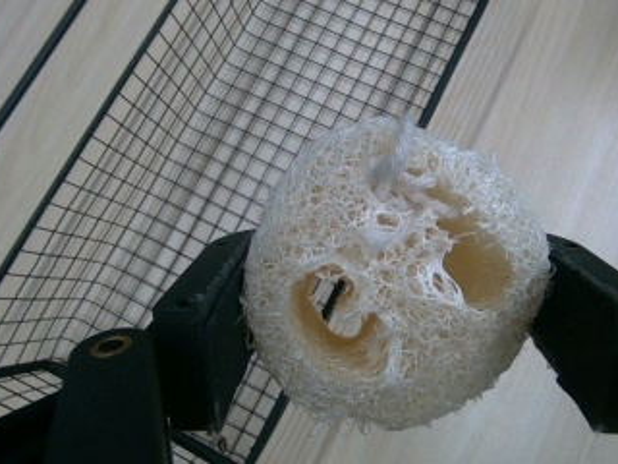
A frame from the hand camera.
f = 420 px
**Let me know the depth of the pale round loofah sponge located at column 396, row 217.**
6.8 centimetres

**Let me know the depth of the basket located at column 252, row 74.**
29.0 centimetres

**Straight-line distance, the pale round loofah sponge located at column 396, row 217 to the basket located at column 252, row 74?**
25.9 centimetres

